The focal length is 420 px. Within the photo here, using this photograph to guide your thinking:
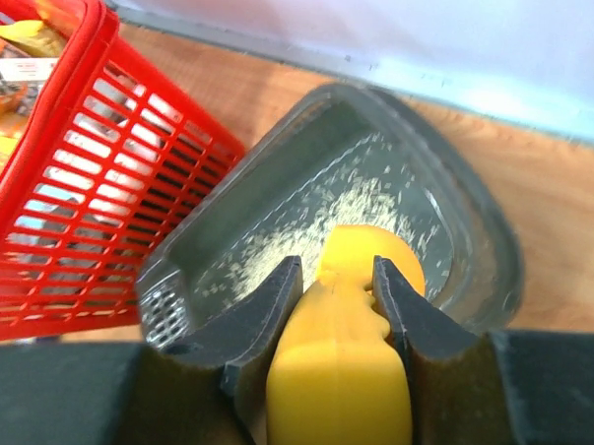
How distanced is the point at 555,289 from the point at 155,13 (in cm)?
73.8

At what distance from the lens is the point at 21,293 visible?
1.284 feet

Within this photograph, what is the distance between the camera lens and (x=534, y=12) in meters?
0.275

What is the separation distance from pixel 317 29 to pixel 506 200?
28.5cm

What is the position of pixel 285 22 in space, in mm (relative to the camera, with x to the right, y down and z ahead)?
(-13, -241, 508)

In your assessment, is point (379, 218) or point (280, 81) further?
point (280, 81)

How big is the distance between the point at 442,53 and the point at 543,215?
177mm

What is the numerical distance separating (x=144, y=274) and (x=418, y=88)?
0.351 m

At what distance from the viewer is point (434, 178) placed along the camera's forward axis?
11.04 inches

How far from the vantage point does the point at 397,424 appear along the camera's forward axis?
0.068m

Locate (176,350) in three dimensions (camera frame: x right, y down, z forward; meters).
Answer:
(-0.020, 0.022, 0.075)

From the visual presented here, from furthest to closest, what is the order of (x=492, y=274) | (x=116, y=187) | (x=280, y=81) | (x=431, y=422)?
(x=280, y=81)
(x=116, y=187)
(x=492, y=274)
(x=431, y=422)

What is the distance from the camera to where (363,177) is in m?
0.437

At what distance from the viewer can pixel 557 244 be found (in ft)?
1.084

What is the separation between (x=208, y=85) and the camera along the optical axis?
60.9 centimetres

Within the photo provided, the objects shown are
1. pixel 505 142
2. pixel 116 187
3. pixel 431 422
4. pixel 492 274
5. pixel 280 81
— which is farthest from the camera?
pixel 280 81

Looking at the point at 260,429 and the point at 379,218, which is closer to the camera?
the point at 260,429

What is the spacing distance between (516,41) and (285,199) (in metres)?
0.273

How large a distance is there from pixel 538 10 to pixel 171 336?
41.5 centimetres

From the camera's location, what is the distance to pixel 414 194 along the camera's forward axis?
402mm

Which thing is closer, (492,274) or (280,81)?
(492,274)

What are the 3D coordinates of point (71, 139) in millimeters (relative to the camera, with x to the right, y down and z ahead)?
(-185, -69, 363)

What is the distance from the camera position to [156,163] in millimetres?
432
